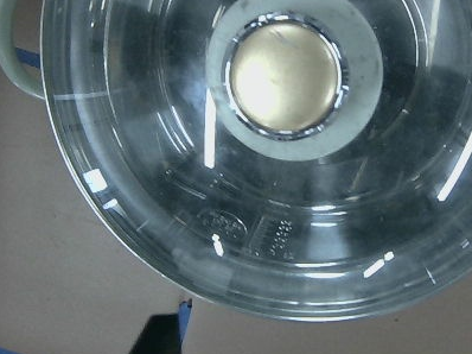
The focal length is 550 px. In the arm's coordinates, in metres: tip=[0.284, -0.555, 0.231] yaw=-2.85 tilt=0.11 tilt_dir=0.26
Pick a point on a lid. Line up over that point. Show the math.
Lid: pixel (310, 39)
Going straight down, the gripper lands at: (355, 197)
Gap right in the image ≈ -0.013 m
Gap up in the image ≈ 0.085 m
Image right, in the arm's axes = (cos(yaw), sin(yaw)) = (cos(-2.85), sin(-2.85)) = (-0.958, -0.287)
Image up, in the arm's axes = (-sin(yaw), cos(yaw)) = (0.287, -0.958)
Move = gap right × image right + gap up × image up = -0.013 × (-0.958, -0.287) + 0.085 × (0.287, -0.958) = (0.037, -0.078) m
Target = tip + move = (0.284, -0.555) + (0.037, -0.078) = (0.321, -0.633) m
Length of the move = √(0.037² + (-0.078)²) = 0.086 m
Lined up to begin with (within 0.02 m)? 0.086 ≥ 0.02, so no
